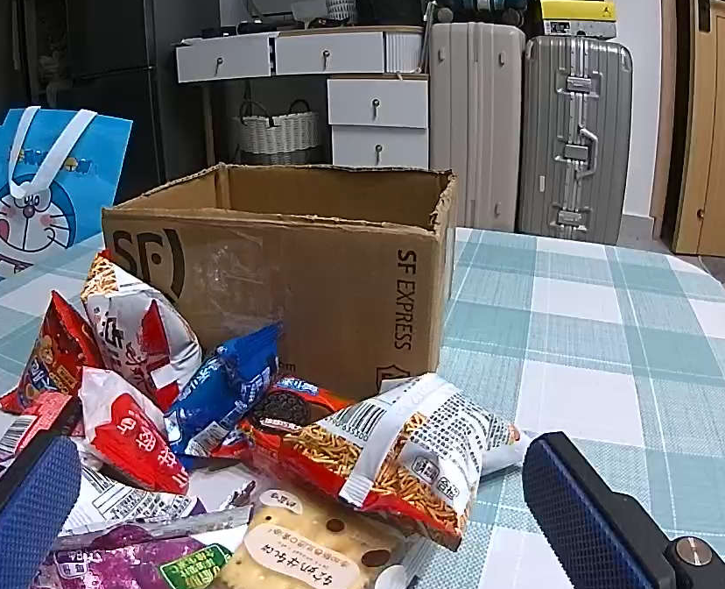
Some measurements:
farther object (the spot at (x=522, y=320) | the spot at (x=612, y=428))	spot at (x=522, y=320)
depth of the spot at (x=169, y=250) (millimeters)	283
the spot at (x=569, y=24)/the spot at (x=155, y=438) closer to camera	spot at (x=155, y=438)
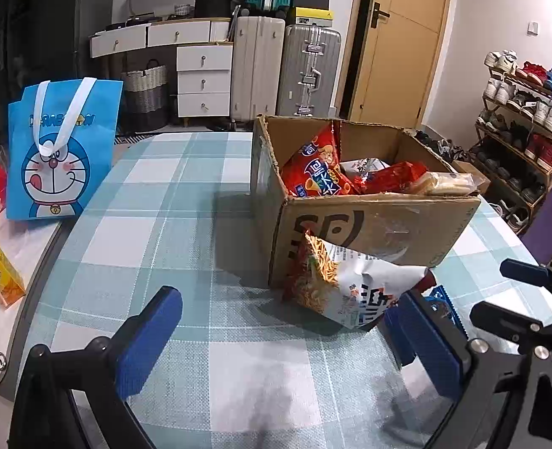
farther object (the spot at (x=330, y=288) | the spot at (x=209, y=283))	spot at (x=209, y=283)
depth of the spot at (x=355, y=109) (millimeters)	2005
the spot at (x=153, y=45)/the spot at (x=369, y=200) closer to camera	spot at (x=369, y=200)
